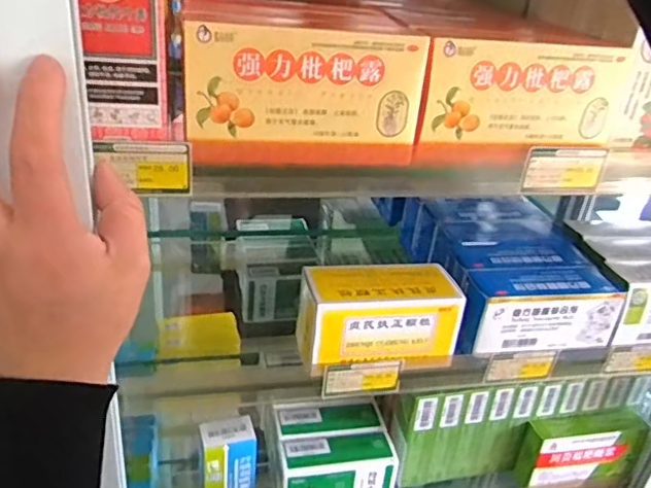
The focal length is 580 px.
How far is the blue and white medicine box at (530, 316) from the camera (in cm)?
56.4
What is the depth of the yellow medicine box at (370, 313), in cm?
54.0
